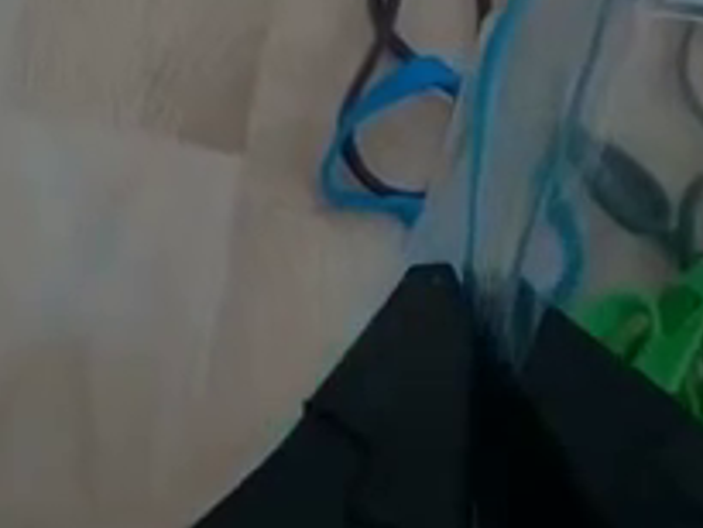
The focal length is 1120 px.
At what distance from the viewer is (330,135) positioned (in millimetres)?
204

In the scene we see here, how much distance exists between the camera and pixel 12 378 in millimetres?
182

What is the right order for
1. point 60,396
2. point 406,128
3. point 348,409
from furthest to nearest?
point 406,128 → point 60,396 → point 348,409

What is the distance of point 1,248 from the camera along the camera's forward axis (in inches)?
7.22

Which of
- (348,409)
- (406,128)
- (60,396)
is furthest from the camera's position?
(406,128)

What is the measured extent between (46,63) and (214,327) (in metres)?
0.054

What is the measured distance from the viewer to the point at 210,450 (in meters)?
0.192

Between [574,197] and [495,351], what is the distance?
135mm

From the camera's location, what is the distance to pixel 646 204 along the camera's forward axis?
0.730ft

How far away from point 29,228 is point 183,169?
2.8 cm

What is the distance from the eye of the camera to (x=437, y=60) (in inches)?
8.28

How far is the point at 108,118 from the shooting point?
19.1 cm

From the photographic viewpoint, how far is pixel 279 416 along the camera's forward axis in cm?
19.6

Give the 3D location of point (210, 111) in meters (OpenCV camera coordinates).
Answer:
(-0.025, -0.027, 0.197)

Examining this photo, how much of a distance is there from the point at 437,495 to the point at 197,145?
13.8cm

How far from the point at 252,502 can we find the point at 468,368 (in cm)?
2.4

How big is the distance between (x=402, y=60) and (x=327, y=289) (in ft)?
0.151

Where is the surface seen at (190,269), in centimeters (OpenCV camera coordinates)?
(-2.8, 0.1, 19.3)

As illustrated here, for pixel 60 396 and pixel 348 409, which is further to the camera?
pixel 60 396

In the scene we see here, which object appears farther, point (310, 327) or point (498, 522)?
point (310, 327)

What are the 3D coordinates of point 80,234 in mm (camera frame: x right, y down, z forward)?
(-45, -5, 188)

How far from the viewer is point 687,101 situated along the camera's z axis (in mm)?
231
